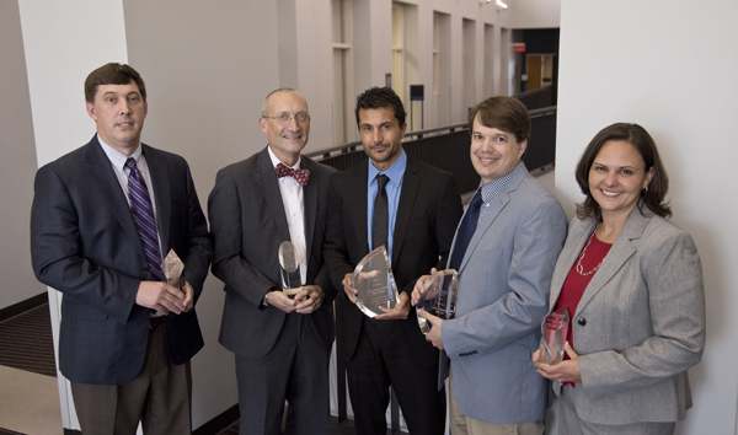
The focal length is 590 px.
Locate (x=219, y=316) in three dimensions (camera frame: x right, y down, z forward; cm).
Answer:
(-91, 60, 360)

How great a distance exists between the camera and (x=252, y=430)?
2.67m

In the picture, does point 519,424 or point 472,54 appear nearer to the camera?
point 519,424

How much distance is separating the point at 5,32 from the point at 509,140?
533cm

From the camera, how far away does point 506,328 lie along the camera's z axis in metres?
1.96

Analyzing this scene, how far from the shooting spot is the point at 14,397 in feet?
13.4

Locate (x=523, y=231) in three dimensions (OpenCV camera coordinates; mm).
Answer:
(517, 47, 1971)

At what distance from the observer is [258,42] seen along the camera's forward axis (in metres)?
3.84

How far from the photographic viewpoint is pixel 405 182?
246 centimetres

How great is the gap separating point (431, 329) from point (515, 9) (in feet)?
66.9

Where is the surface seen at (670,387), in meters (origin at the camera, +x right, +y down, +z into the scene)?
(0.93, 0.52, 1.81)

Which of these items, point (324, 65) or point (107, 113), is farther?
point (324, 65)

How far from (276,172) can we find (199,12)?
1352 mm

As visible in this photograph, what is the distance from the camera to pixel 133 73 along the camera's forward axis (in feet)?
7.95

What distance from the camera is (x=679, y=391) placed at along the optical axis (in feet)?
6.02

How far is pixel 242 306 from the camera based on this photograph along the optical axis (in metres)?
2.65

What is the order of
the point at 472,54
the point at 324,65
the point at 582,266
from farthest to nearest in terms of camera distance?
the point at 472,54, the point at 324,65, the point at 582,266

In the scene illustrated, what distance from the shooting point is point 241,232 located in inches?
103

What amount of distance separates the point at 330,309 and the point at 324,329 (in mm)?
156

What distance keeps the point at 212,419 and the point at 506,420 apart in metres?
2.17

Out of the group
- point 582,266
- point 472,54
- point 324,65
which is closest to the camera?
point 582,266

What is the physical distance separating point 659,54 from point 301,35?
6249mm

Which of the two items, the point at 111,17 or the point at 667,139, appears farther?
the point at 111,17
